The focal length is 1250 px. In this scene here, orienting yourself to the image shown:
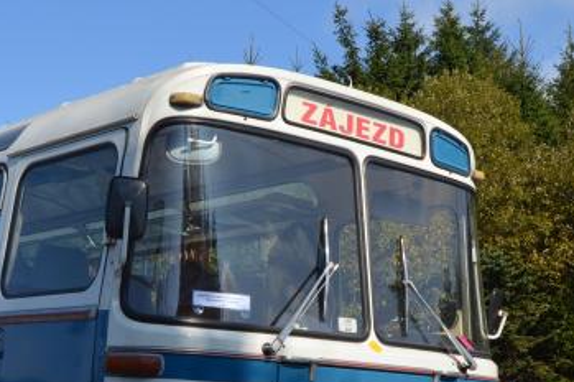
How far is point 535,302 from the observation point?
20.7 meters

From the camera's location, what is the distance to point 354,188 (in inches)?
264

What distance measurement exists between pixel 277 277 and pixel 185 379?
741mm

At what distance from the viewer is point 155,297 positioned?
5.88m

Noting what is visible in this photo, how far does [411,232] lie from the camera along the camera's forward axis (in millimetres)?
6996

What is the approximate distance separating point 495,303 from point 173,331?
2.50m

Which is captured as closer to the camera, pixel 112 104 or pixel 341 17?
pixel 112 104

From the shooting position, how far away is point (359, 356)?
626 cm

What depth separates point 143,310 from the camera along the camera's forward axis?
5859 mm

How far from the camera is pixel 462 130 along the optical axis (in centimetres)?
2664

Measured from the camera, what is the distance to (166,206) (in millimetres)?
6023

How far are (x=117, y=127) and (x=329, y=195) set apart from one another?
45.7 inches

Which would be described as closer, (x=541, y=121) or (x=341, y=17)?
(x=541, y=121)

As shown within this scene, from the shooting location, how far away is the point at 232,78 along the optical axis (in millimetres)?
6388

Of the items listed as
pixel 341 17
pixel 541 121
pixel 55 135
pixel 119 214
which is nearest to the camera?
pixel 119 214

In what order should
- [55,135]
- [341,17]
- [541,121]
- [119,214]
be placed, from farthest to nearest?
1. [341,17]
2. [541,121]
3. [55,135]
4. [119,214]

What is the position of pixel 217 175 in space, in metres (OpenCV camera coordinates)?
(-0.34, -0.08, 6.17)

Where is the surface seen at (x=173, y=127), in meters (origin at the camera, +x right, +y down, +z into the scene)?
(-0.56, -0.31, 6.17)

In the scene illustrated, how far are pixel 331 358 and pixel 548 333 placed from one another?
15038 millimetres

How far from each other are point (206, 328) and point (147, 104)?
1.19m

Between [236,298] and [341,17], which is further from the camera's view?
[341,17]

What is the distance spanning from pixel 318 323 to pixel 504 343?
49.1ft

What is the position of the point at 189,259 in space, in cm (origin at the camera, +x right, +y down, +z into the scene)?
(-46, 33, 594)
